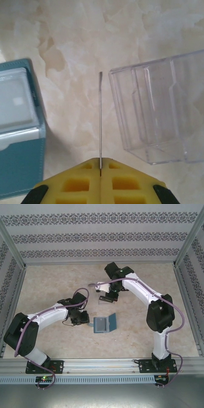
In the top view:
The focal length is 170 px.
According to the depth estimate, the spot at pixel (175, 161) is 221mm from the camera.
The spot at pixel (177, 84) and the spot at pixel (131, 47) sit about 73mm from each other.
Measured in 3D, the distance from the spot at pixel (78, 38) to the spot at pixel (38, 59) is 53mm.
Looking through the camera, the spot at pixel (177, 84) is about 208mm away.
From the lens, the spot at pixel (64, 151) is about 213mm away.
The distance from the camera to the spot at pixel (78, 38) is 196mm.
